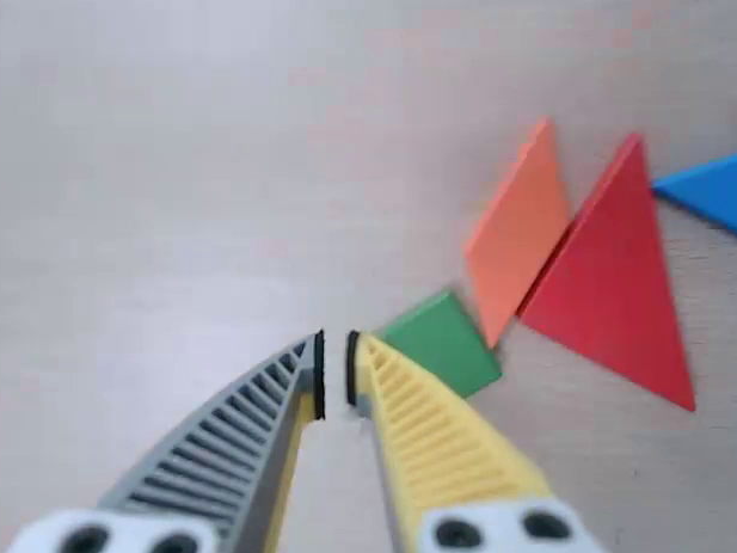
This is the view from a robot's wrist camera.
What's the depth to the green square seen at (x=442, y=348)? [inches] 7.2 in.
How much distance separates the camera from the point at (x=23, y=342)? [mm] 200 mm.
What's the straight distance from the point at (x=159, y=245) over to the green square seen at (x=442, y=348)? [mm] 103 mm.
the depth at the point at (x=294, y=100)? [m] 0.172 m.
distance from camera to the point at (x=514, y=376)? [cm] 19.1 cm.
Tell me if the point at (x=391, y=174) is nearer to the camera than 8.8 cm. Nope.
